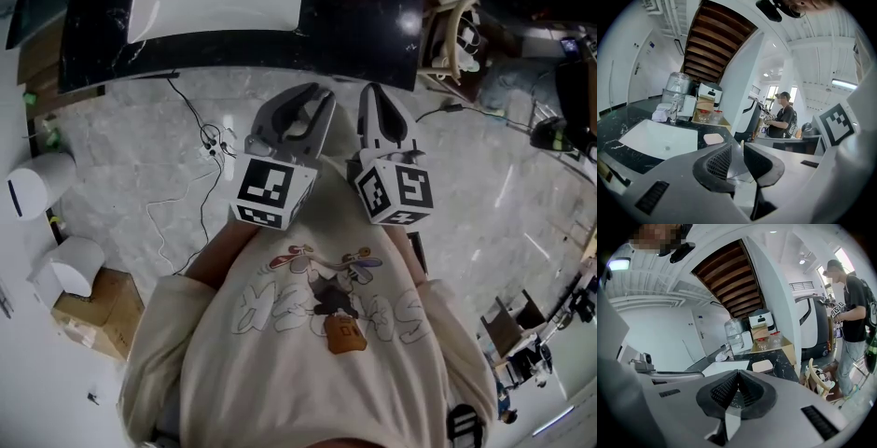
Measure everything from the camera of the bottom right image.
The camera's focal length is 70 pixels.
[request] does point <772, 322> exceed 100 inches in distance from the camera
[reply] No
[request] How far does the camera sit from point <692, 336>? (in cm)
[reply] 221.0 centimeters
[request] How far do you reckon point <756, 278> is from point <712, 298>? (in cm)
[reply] 207.1 centimeters
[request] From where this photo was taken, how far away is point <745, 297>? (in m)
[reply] 1.976 meters
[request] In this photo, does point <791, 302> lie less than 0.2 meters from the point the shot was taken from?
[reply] No
